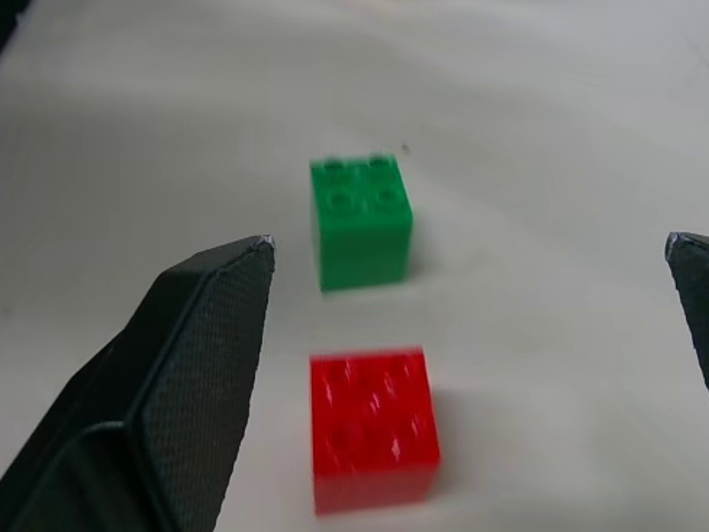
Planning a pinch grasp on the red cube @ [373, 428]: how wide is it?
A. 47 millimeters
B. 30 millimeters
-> B
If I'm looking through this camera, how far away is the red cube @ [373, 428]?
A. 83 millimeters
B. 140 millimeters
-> B
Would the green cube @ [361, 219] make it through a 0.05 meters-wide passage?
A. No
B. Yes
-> B
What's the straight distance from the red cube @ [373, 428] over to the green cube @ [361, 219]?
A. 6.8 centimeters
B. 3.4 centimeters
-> A
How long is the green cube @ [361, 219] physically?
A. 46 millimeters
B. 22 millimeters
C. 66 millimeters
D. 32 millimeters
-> A
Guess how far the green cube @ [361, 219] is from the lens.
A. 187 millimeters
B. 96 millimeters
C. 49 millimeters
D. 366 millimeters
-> A
